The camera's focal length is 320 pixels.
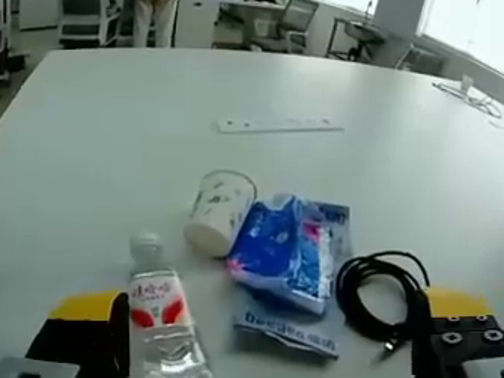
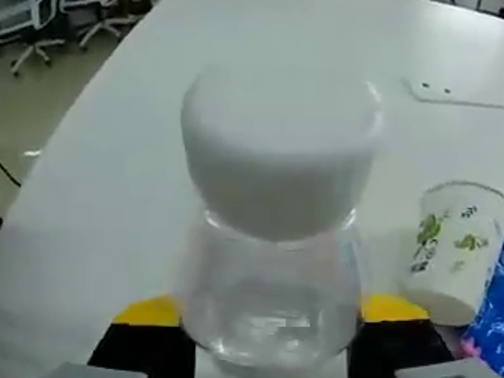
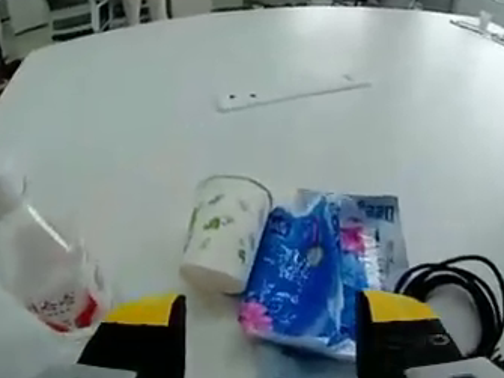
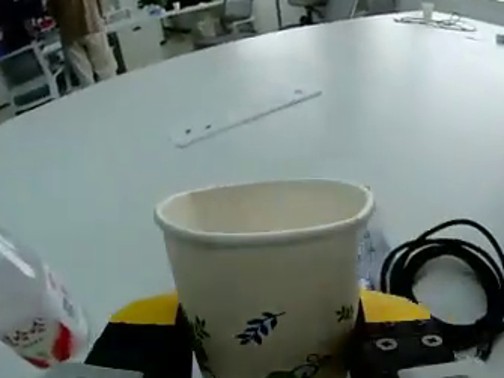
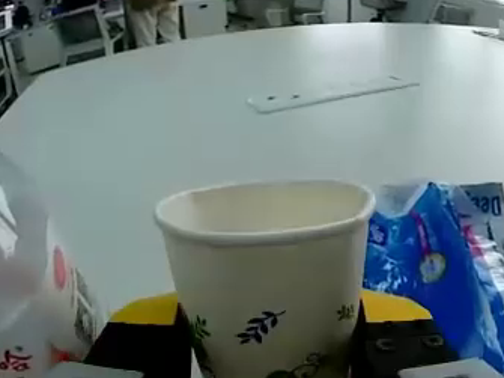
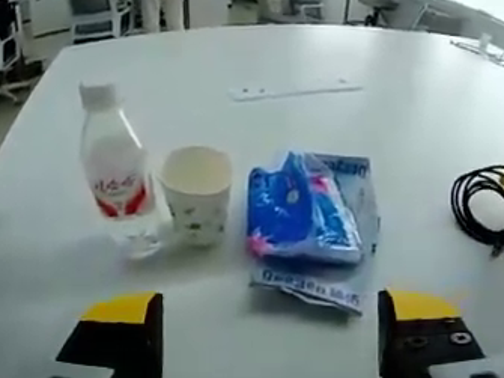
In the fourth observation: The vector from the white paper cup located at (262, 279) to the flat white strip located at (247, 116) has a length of 46.5 centimeters.
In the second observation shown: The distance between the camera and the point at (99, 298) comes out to 19.5 centimeters.
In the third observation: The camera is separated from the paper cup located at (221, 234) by 22.4 centimeters.
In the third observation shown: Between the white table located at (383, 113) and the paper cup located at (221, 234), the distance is 35.4 centimeters.
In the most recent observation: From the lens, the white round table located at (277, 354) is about 22.8 centimeters away.
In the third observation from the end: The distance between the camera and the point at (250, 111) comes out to 52.3 centimeters.
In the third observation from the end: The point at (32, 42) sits 176.2 centimeters from the camera.
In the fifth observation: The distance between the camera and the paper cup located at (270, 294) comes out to 6.5 centimeters.
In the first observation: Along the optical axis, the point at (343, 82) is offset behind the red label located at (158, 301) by 76.8 centimeters.
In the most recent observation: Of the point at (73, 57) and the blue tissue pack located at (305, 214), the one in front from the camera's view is the blue tissue pack located at (305, 214).
